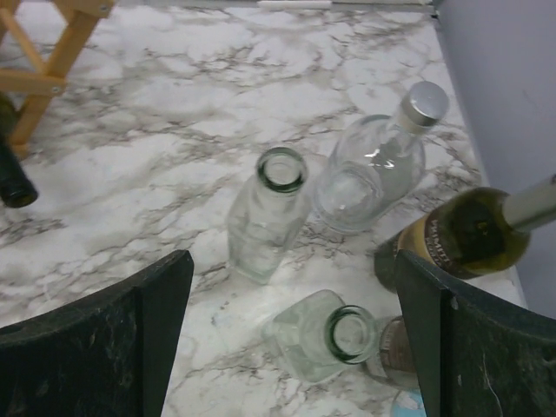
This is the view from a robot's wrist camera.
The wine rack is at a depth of 372 mm.
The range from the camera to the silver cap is 280 mm.
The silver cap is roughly 31 mm across.
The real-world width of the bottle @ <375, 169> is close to 85 mm.
